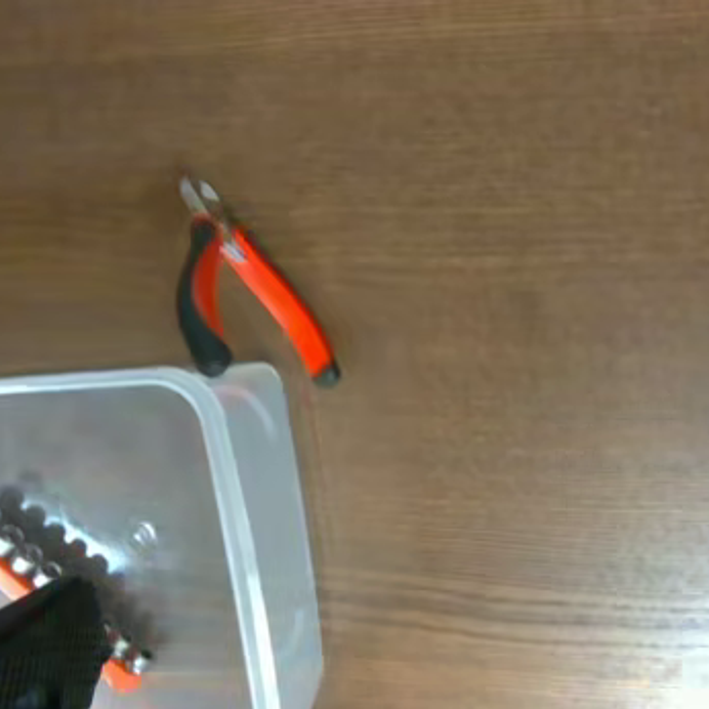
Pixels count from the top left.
Tell me the sideways distance I'd have to cover to line up with the container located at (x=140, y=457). (Unit: cm)
left 14
How far apart are the fingertips and the pliers? (Unit: cm)
24
Teleop check — nudging the hand 40 centimetres forward, would it still be short of the container? Write 1 for yes and 0 for no.
0
